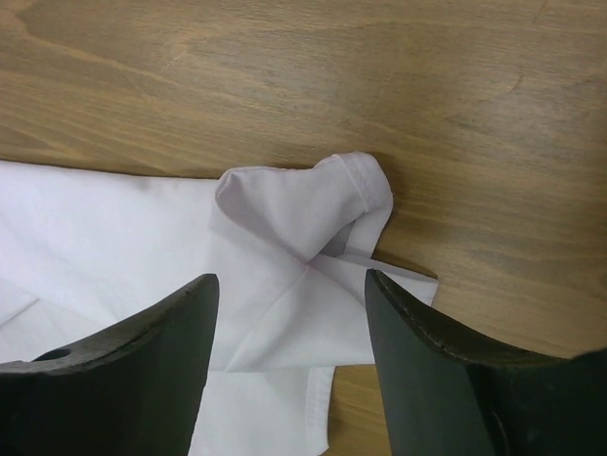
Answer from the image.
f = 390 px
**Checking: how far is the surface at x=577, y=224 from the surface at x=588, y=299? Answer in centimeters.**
3.7

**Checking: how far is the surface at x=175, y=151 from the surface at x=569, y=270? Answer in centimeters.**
20.5

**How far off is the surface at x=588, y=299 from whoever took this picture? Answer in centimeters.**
17.5

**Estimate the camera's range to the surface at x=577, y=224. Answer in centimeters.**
16.7

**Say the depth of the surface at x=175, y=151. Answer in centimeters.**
21.3

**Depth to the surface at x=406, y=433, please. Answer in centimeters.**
9.4

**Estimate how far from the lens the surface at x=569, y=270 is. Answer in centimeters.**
17.4

